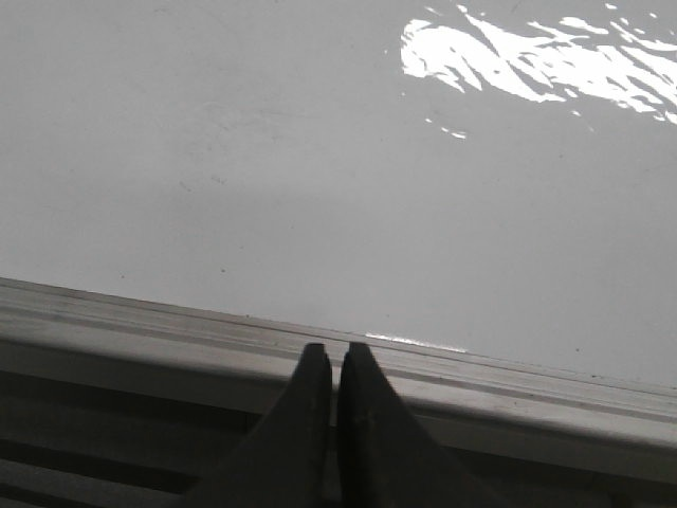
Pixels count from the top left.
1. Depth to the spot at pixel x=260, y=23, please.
18.8 cm
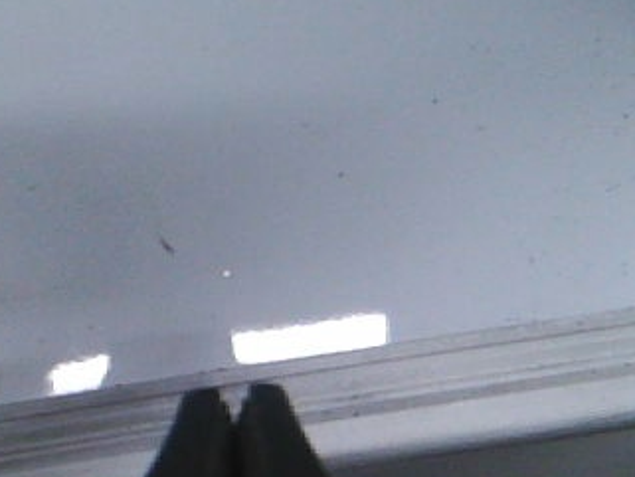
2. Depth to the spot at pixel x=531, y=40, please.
19.6 cm
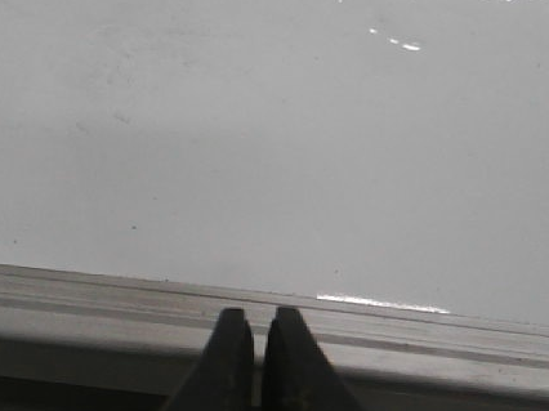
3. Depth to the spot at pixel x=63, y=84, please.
18.0 cm
